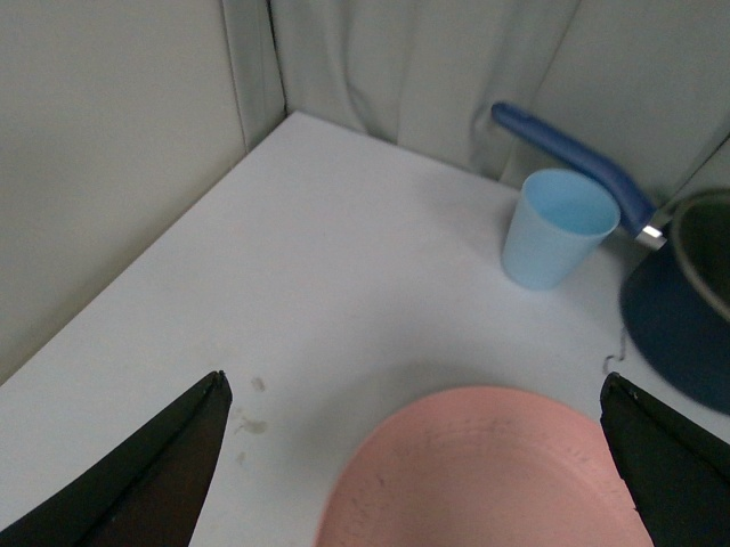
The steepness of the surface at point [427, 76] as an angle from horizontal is 80 deg.
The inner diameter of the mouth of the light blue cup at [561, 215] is 7.0cm.
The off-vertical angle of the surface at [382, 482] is 70 deg.
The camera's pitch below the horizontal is 51 deg.
